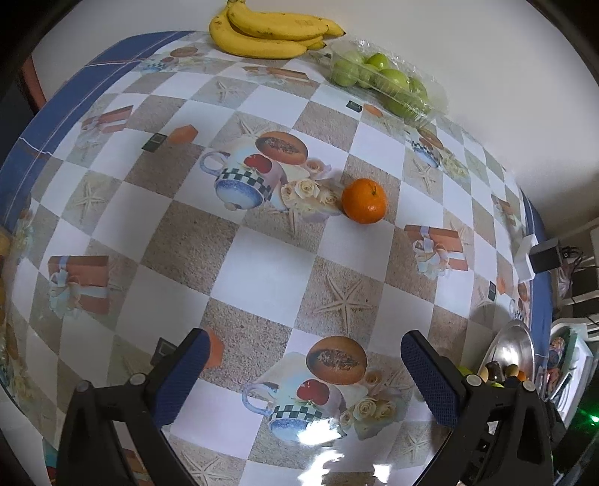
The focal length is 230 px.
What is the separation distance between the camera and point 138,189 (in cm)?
16.3

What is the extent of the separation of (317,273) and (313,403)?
107 millimetres

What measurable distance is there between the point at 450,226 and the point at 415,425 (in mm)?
231

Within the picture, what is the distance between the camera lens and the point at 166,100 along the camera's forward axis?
0.619ft

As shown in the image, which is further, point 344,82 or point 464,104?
point 464,104

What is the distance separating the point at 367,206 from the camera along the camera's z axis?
178 millimetres

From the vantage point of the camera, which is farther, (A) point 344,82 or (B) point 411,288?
(A) point 344,82

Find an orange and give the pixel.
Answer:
[364,200]

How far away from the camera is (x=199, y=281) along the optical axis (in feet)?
0.53

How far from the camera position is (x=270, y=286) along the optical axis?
0.17m

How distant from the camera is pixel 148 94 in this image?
0.18 meters

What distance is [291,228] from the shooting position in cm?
18.9

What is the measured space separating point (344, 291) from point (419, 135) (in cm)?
26.7

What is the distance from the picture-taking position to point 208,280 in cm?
16.3

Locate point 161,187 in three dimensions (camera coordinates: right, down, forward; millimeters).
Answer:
(-127, -68, 169)

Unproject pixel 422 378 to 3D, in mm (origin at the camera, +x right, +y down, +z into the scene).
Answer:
(53, 52, 83)

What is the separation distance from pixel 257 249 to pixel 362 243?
9.2cm

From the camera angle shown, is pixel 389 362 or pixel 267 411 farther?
pixel 389 362
